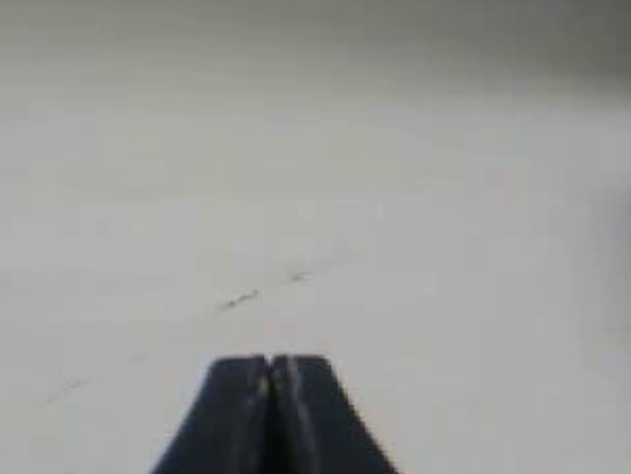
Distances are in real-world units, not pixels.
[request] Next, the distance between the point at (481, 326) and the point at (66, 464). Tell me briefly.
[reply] Roughly 0.152 m in a straight line.
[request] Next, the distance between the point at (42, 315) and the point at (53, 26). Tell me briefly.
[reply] Roughly 0.224 m in a straight line.
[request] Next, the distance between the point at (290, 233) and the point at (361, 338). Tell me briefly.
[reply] Roughly 0.063 m in a straight line.
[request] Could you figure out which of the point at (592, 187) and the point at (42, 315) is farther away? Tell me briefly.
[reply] The point at (592, 187) is the more distant one.
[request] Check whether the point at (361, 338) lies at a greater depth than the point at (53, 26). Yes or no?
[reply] No
